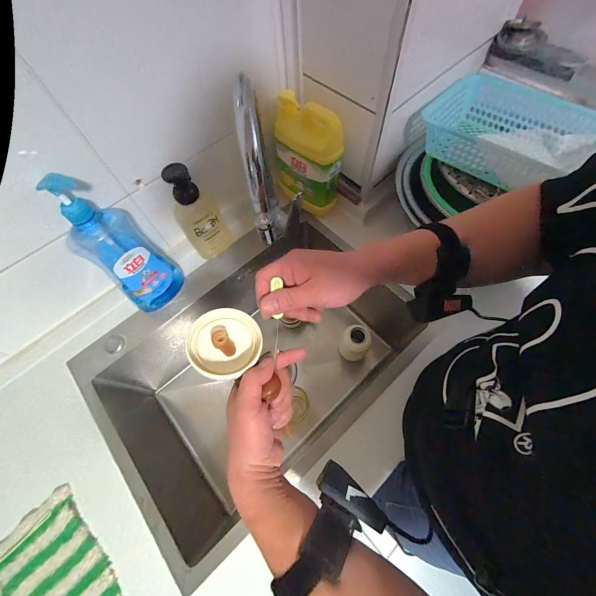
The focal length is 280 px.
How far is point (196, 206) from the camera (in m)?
0.527
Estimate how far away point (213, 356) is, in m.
0.295
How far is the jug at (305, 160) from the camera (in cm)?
57.6
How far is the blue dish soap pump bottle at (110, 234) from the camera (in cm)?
48.7
